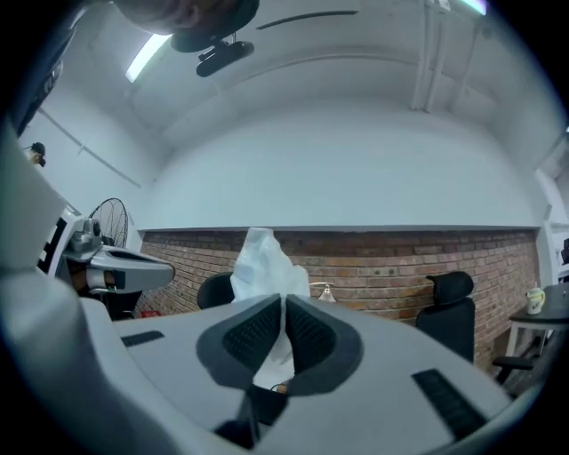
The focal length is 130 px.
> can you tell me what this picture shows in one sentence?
a wide-angle view from a gripper with dark jaws around a crumpled white item over a pale table, with a robot arm on the left and black chairs near the wall behind.
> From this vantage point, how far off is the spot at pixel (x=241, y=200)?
Approx. 886mm
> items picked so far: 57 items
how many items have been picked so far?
57 items have been picked so far.
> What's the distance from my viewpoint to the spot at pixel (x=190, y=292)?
Approx. 915mm
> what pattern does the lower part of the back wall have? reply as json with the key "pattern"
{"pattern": "brick"}
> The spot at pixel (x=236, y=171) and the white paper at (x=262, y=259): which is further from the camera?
The spot at pixel (x=236, y=171)
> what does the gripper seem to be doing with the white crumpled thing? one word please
gripping
